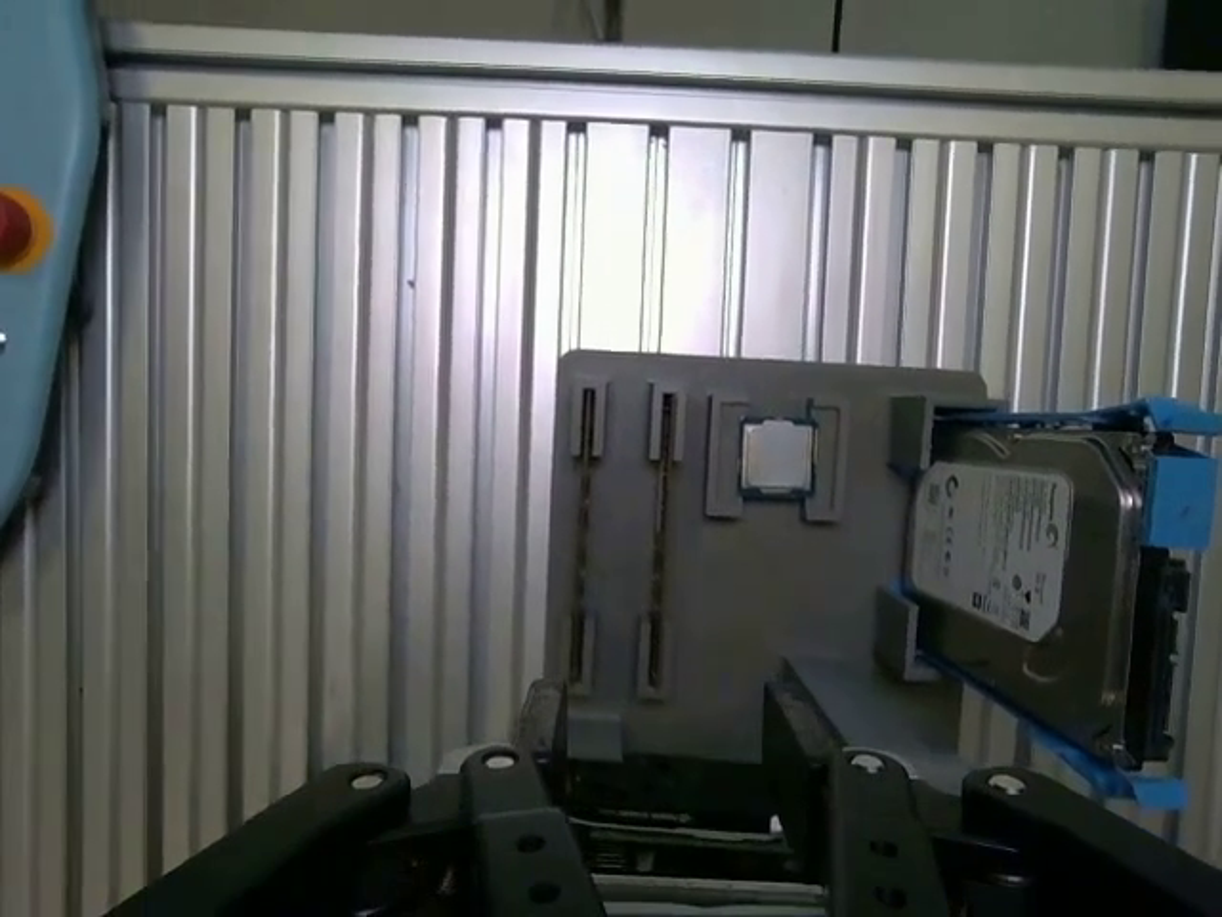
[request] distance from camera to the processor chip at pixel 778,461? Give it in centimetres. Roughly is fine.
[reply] The range from the camera to the processor chip at pixel 778,461 is 35 centimetres.
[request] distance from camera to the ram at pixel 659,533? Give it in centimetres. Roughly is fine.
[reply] The range from the camera to the ram at pixel 659,533 is 36 centimetres.
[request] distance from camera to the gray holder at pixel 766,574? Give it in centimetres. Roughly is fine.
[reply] The range from the camera to the gray holder at pixel 766,574 is 36 centimetres.
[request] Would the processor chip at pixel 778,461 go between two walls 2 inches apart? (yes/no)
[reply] yes
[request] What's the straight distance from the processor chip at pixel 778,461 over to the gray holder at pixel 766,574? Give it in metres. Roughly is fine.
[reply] The processor chip at pixel 778,461 and the gray holder at pixel 766,574 sit about 0.06 metres from each other.
